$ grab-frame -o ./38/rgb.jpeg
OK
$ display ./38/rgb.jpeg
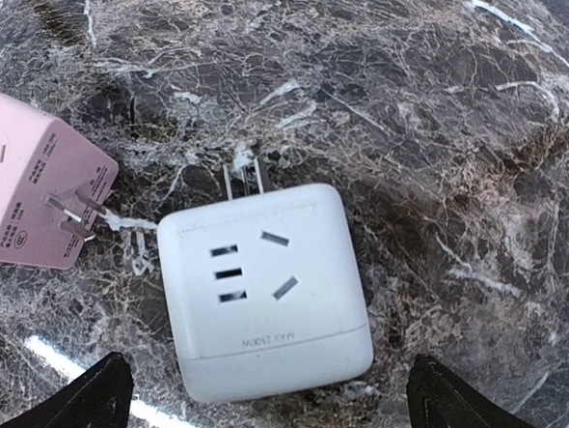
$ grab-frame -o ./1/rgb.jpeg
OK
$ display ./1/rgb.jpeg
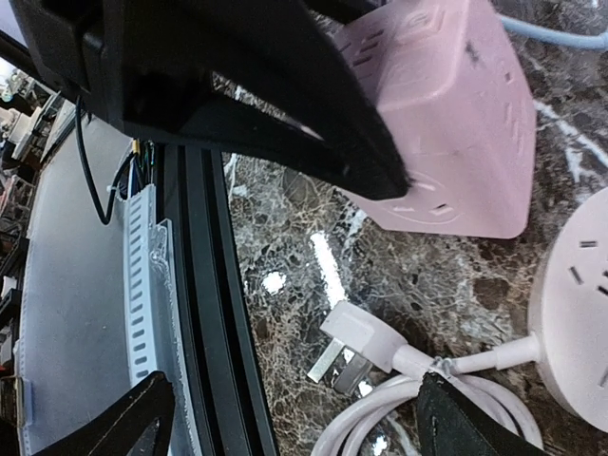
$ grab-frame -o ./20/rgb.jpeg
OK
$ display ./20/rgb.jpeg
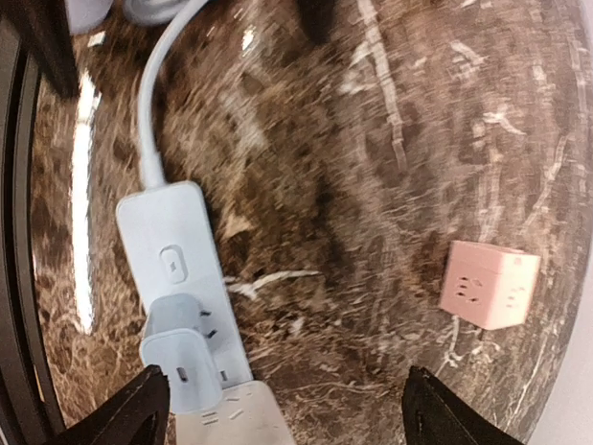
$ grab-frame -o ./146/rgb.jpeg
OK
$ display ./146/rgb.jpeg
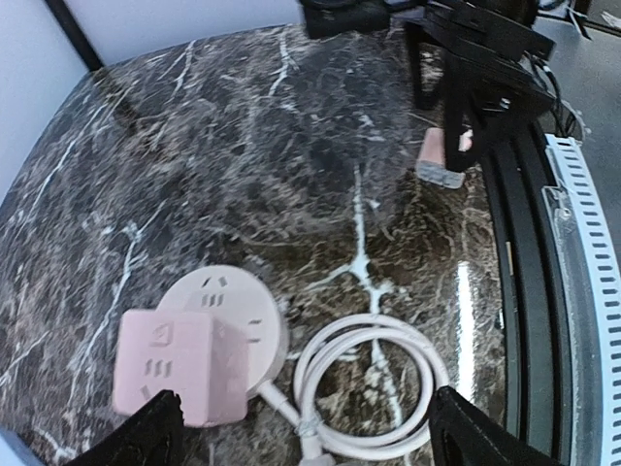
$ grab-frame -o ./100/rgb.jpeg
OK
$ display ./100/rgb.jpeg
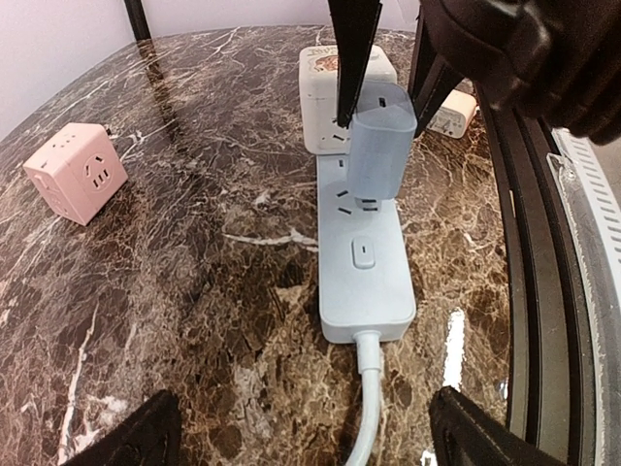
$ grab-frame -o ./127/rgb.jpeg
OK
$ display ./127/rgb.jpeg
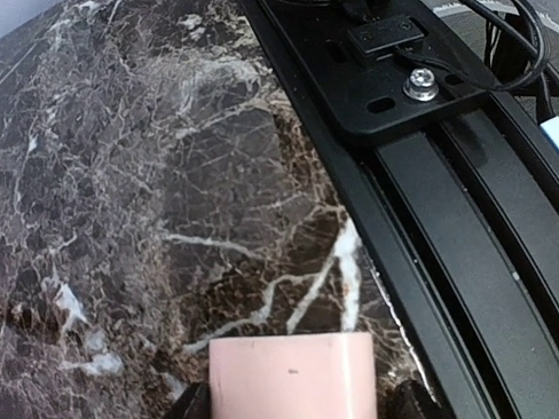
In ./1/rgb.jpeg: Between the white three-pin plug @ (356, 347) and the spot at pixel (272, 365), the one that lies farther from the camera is the spot at pixel (272, 365).
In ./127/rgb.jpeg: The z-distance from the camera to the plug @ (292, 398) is 8.2 centimetres.
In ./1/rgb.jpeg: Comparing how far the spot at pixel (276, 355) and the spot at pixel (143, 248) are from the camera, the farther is the spot at pixel (143, 248).
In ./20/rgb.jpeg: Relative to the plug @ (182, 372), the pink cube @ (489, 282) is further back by 9.1 centimetres.
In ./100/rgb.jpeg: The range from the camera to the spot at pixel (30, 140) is 36.3 centimetres.
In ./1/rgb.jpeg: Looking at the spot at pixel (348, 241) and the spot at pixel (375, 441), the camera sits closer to the spot at pixel (375, 441).
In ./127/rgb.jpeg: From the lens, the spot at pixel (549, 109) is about 13.8 centimetres away.
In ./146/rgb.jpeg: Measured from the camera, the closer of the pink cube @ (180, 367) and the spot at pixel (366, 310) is the pink cube @ (180, 367).
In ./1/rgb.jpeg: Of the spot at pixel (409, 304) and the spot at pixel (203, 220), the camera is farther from the spot at pixel (203, 220).
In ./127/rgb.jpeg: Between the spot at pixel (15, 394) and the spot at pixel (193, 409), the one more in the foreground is the spot at pixel (193, 409).
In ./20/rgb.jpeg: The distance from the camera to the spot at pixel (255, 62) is 18.1 centimetres.
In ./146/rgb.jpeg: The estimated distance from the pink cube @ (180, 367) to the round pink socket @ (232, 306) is 7.8 centimetres.
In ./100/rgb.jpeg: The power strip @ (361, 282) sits 15.0 centimetres from the camera.
